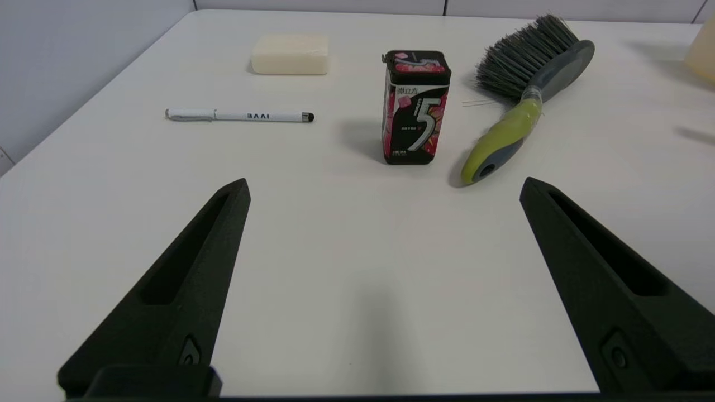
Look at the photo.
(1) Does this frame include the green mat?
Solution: no
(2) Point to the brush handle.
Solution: (500, 142)
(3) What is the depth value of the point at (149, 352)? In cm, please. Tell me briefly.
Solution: The depth is 6.3 centimetres.
